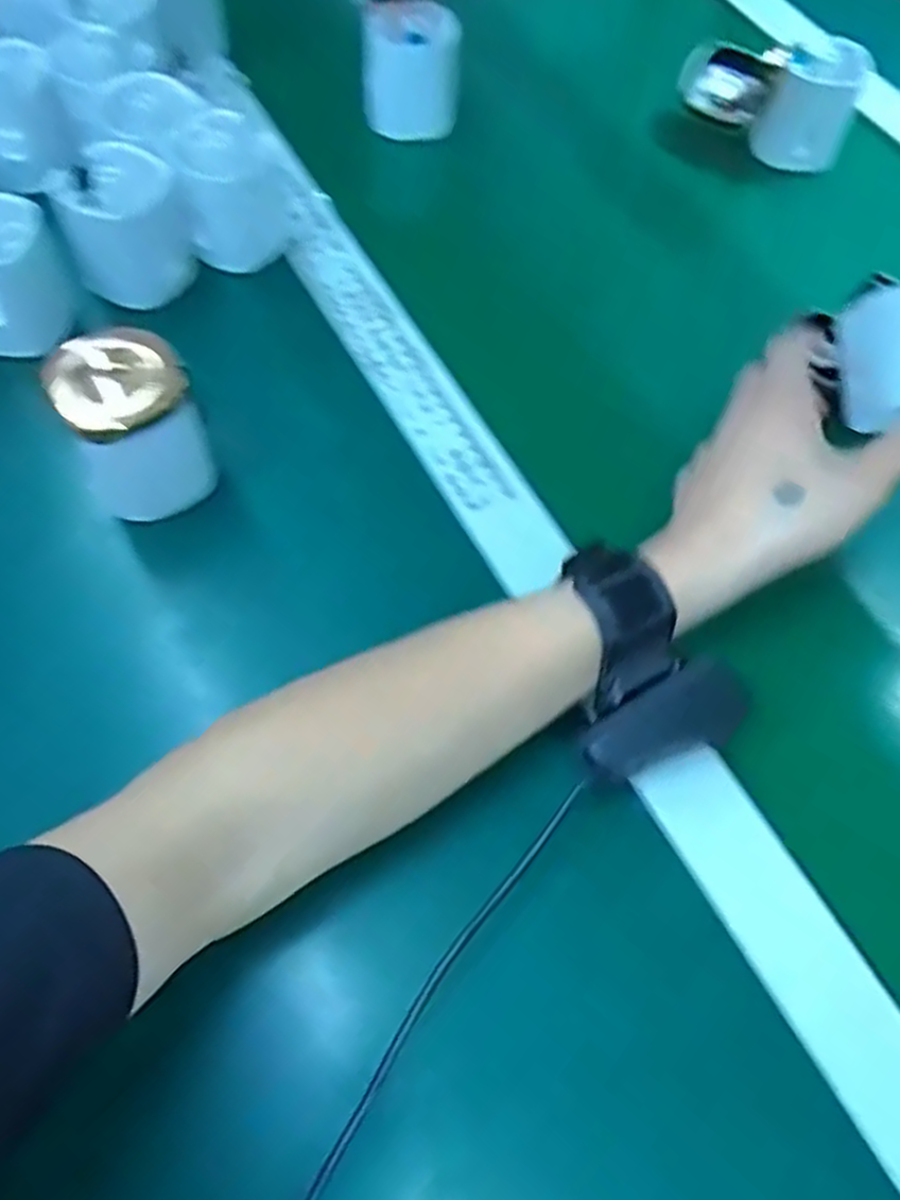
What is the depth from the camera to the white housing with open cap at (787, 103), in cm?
58.7
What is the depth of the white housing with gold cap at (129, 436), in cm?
40.7
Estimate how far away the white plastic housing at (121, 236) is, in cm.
48.0
